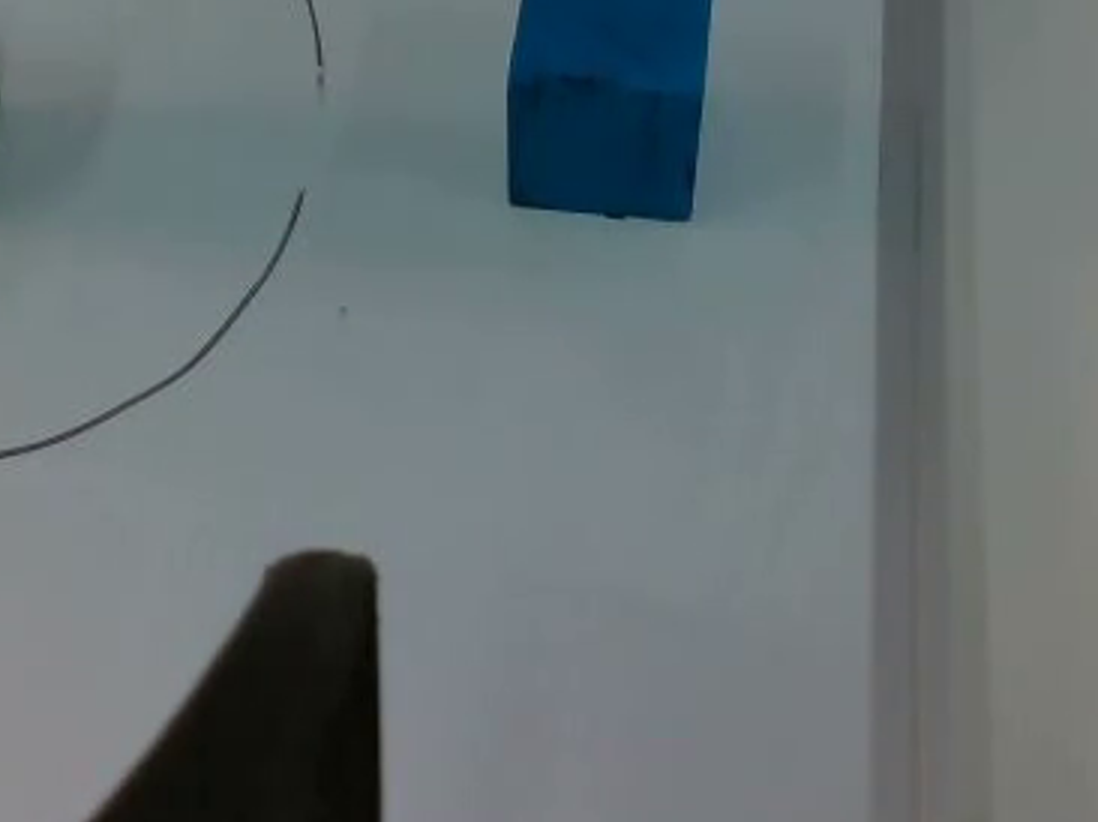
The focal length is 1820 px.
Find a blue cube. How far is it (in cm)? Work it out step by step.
Location: (613, 25)
Opposite edges: (512, 74), (704, 91)
Span in the image = sqrt((704 - 512)^2 + (91 - 74)^2) = 193 px
True span ≈ 4.7 cm
Depth = focal length * true span / span in the image = 1820 * 4.7 / 193 = 44.3 cm
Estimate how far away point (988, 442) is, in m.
0.43
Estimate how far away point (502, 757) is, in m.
0.38
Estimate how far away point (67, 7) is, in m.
0.55
